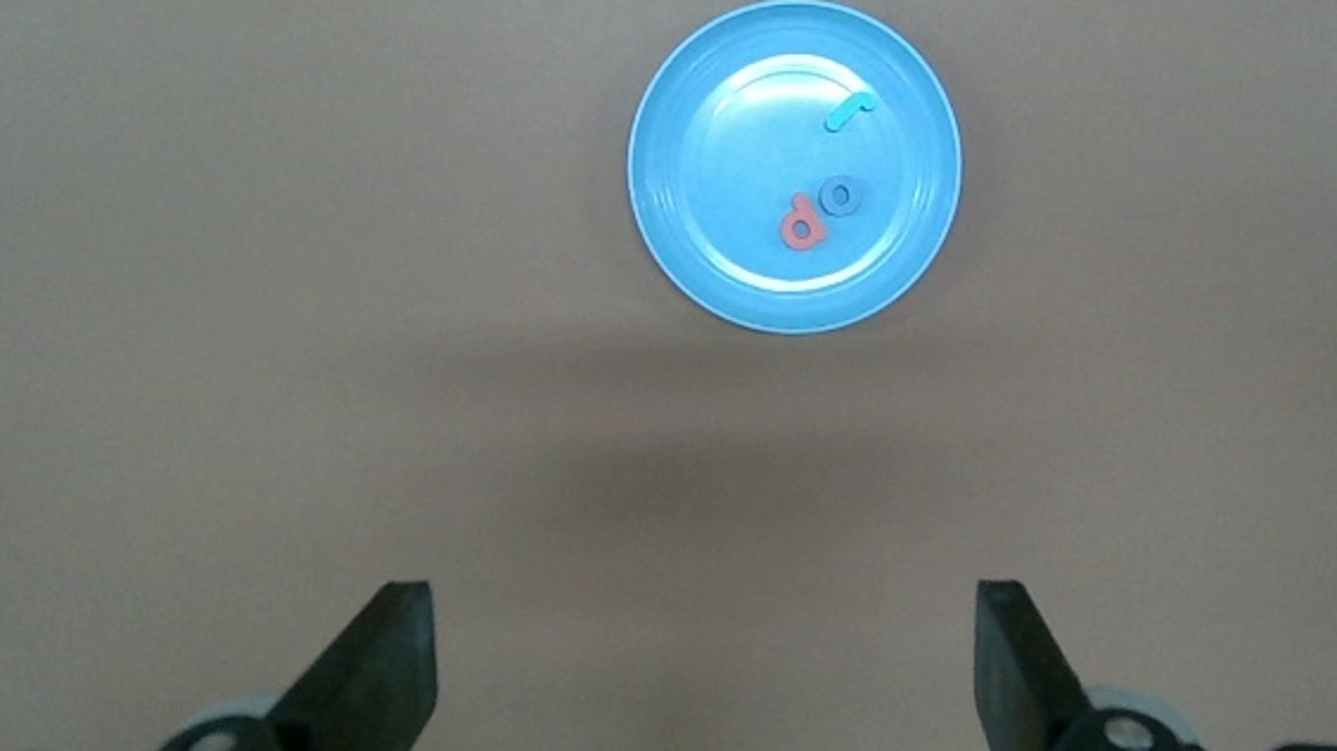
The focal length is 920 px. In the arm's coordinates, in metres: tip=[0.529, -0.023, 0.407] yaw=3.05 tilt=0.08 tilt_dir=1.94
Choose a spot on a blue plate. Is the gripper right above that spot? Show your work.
Blue plate: at (792, 155)
Spot straight below the gripper: (724, 249)
Offset right in the image: about 0.042 m
Offset up in the image: about 0.056 m
Image right, in the arm's axes = (cos(yaw), sin(yaw)) = (cos(3.05), sin(3.05)) = (-0.996, 0.091)
Image up, in the arm's axes = (-sin(yaw), cos(yaw)) = (-0.091, -0.996)
Move = offset right * image right + offset up * image up = 0.042 * (-0.996, 0.091) + 0.056 * (-0.091, -0.996) = (-0.047, -0.052) m
Goal = tip + move = (0.529, -0.023) + (-0.047, -0.052) = (0.482, -0.075) m
Length of the move = sqrt((-0.047)^2 + (-0.052)^2) = 0.070 m
Lined up (within 0.02 m)? 0.070 >= 0.02, so no
